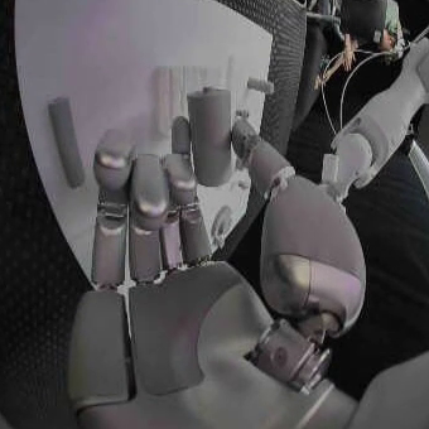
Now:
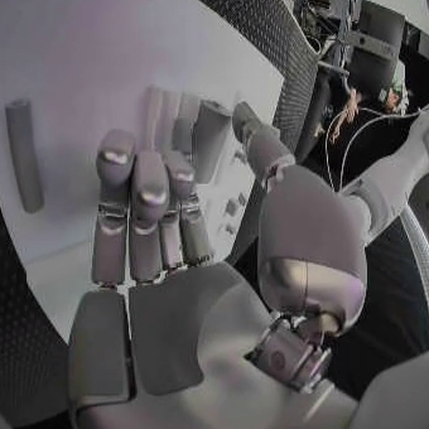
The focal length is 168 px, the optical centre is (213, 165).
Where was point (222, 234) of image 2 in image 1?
[234, 190]
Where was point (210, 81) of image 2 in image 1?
[205, 53]
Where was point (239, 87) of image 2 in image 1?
[231, 52]
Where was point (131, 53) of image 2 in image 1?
[138, 45]
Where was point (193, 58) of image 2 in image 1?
[188, 37]
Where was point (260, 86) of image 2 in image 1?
[251, 48]
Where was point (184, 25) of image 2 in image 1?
[176, 12]
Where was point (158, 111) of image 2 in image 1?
[166, 87]
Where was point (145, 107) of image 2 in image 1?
[155, 87]
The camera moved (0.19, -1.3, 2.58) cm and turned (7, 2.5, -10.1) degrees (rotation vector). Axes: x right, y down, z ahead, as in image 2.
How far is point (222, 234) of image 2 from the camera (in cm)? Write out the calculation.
Match in image 1: (234, 190)
Lens distortion: too large to triangulate
Estimated depth ≈ 33.5 cm
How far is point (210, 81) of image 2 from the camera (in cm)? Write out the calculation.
Match in image 1: (205, 53)
Lens distortion: too large to triangulate
Estimated depth ≈ 15.6 cm
